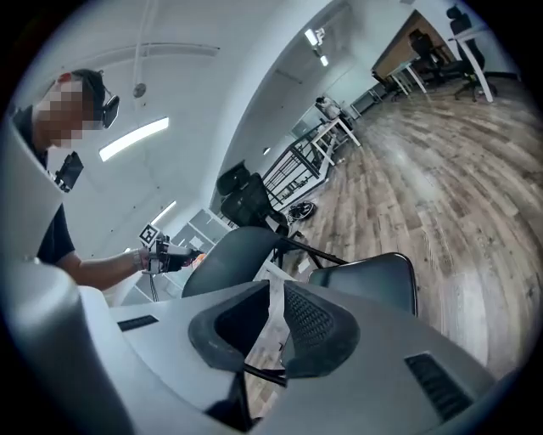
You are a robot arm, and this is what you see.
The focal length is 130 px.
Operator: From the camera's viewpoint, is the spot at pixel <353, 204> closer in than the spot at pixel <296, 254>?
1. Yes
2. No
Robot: 1.
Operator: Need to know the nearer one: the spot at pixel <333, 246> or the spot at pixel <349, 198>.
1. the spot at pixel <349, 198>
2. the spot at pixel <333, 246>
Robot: 2.
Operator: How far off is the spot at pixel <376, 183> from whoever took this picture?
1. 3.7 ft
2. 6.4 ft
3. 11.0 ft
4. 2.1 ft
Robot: 1.
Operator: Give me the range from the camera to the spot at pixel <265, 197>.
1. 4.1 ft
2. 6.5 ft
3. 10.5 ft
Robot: 1.
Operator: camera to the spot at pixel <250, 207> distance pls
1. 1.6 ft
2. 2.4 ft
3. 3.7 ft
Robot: 3.
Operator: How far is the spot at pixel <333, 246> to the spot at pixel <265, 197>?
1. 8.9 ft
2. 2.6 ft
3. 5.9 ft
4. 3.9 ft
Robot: 2.
